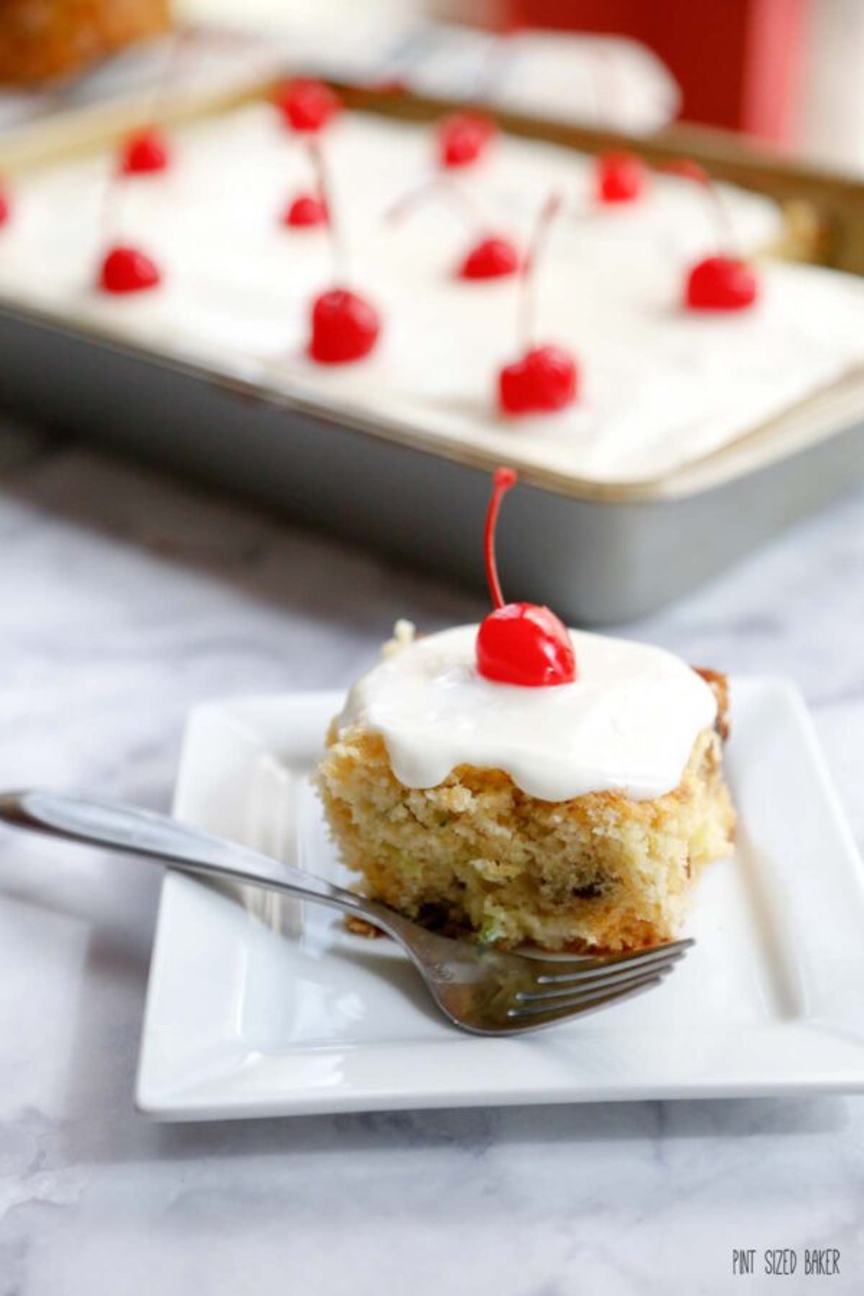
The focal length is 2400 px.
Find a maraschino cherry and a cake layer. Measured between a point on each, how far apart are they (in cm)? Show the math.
Maraschino cherry: at (536, 363), depth ~ 58.5 cm
Cake layer: at (527, 847), depth ~ 43.6 cm
Difference in the image plane ~ 10.6 cm
Depth difference = 58.5 - 43.6 = 14.9 cm
Straight-line distance = sqrt(difference in the image plane**2 + depth difference**2) = sqrt(10.6**2 + 14.9**2) = 18.3 cm
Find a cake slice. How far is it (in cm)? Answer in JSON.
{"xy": [530, 779], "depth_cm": 42.6}
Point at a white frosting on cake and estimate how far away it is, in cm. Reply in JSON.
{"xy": [536, 726], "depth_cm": 43.4}
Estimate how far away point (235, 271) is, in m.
0.711
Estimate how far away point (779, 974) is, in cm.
42.9
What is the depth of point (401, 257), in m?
0.730
